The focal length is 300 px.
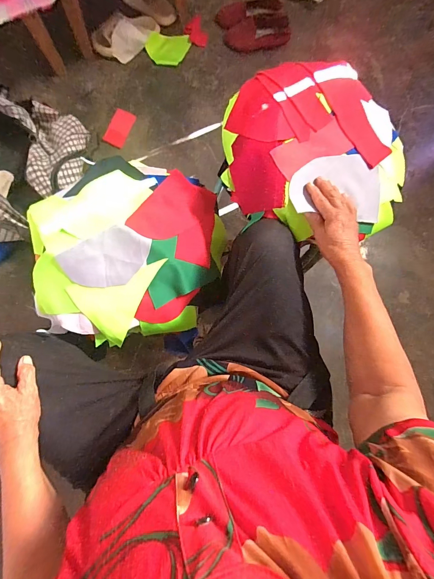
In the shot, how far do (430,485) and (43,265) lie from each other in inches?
24.75

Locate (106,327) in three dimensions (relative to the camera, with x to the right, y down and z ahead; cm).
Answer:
(-21.4, 7.5, 58.0)

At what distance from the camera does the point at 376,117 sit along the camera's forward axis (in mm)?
565

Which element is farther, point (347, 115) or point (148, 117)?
point (148, 117)

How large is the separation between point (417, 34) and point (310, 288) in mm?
1084

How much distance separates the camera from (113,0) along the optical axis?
0.95 meters

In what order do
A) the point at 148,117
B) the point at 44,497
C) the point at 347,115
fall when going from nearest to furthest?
the point at 44,497 < the point at 347,115 < the point at 148,117

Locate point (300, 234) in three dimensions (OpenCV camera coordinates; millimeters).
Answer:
(146, -97, 525)

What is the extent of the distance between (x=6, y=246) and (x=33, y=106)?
425 millimetres

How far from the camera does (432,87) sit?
118.7 cm

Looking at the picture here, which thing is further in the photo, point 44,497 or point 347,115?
point 347,115

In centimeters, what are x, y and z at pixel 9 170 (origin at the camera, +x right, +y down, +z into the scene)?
(-65.2, -37.6, 94.1)

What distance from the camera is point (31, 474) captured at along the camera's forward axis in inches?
15.47

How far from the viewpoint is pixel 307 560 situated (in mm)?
170

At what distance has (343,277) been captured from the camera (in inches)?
18.04

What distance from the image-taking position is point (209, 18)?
104.6cm

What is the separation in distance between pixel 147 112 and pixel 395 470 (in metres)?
1.15

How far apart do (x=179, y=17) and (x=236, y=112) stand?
77.4cm

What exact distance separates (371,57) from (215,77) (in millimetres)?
611

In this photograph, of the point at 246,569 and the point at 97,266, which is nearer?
the point at 246,569

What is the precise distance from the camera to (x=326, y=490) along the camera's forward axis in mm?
214

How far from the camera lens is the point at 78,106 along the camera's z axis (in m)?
0.98

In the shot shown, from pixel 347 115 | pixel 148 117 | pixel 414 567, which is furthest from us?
pixel 148 117
